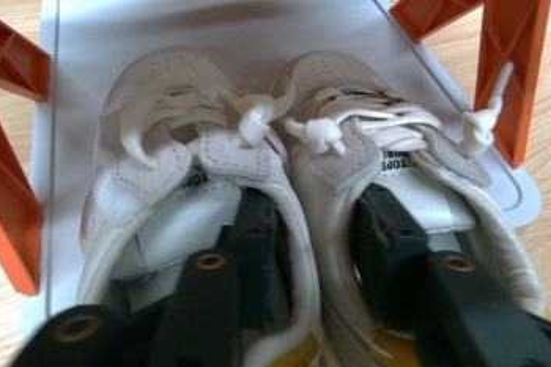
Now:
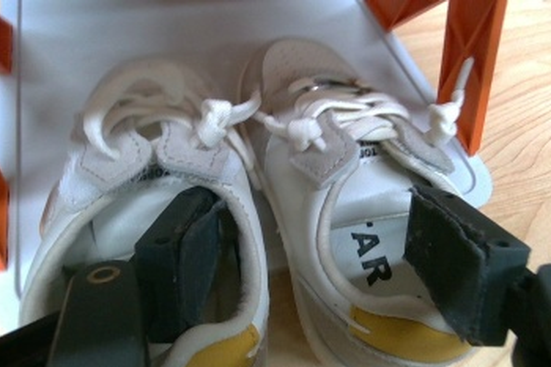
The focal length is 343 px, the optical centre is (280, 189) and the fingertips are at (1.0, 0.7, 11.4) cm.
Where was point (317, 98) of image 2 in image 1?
[342, 107]
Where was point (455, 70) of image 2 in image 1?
[493, 77]
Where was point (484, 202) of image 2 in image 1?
[533, 218]
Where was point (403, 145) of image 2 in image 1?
[433, 156]
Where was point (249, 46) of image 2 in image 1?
[277, 63]
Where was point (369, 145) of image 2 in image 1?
[397, 157]
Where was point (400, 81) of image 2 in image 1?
[433, 92]
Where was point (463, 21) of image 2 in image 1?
[500, 26]
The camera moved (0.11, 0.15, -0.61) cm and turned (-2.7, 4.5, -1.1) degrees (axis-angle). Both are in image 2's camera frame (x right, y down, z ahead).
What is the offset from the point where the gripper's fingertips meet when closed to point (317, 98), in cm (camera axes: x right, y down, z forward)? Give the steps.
Same point in image 1: (342, 107)
Lens distortion: small
Corrected for the turn = (342, 107) rotated by (2.7, -4.5, 1.1) degrees = (317, 92)
Parallax in y = 92 − 98 = -6 px, too small to triangulate
Depth by eye ≈ 12.8 cm
Right of the camera = (x − centre x) × depth / focal length = (317 − 280) × 12.8 / 343 = 1.4 cm
Down from the camera = (y − centre y) × depth / focal length = (98 − 189) × 12.8 / 343 = -3.4 cm
From the fingertips = (right, down, depth) − fingertips = (1.4, -3.4, 12.8) − (1.0, 0.7, 11.4) = (0.4, -4.1, 1.4) cm
Between the fingers? no
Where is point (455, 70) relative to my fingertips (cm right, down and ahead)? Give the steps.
Same point in image 1: (493, 77)
Lens distortion: small
Corrected for the turn = (493, 77) rotated by (2.7, -4.5, 1.1) degrees = (462, 68)
Parallax in x = 462 − 455 = 7 px, too small to triangulate
Depth by eye ≈ 19.2 cm
Right of the camera = (x − centre x) × depth / focal length = (455 − 280) × 19.2 / 343 = 9.8 cm
Down from the camera = (y − centre y) × depth / focal length = (70 − 189) × 19.2 / 343 = -6.7 cm
From the fingertips = (right, down, depth) − fingertips = (9.8, -6.7, 19.2) − (1.0, 0.7, 11.4) = (8.8, -7.4, 7.8) cm
Between the fingers? no
